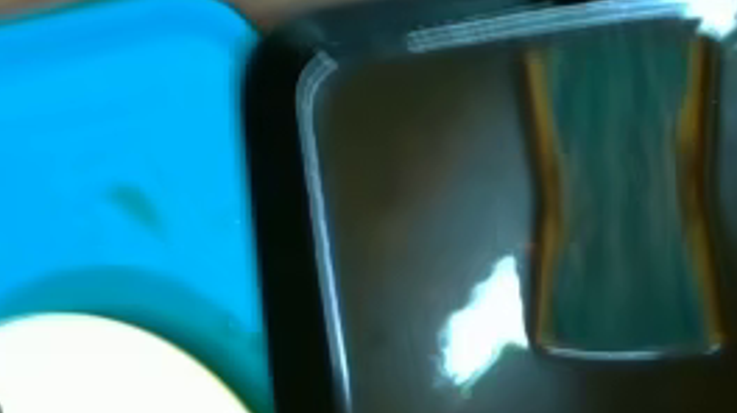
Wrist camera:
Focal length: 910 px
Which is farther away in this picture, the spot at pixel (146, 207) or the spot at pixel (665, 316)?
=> The spot at pixel (146, 207)
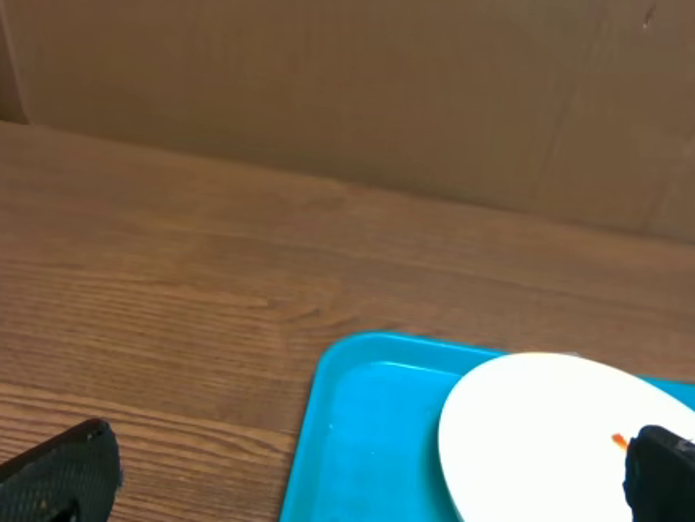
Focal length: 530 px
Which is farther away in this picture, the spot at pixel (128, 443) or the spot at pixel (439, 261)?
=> The spot at pixel (439, 261)
